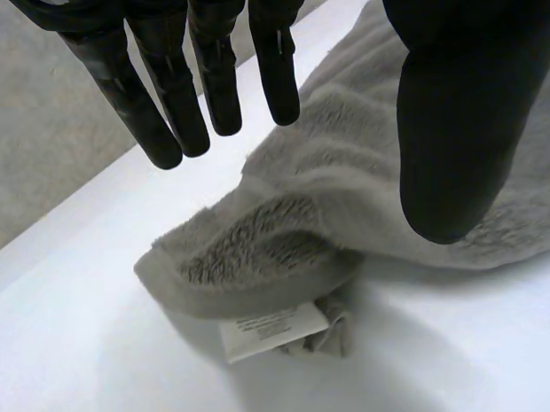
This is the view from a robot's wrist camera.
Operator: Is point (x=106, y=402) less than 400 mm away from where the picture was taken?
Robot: Yes.
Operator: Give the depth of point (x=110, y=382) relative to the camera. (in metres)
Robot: 0.23 m.
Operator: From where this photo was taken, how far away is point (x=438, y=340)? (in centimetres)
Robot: 14 cm.
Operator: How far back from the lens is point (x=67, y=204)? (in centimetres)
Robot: 54 cm.
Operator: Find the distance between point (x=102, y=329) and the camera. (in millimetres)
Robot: 272 mm.
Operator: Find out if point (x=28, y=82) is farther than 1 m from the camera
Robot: No.
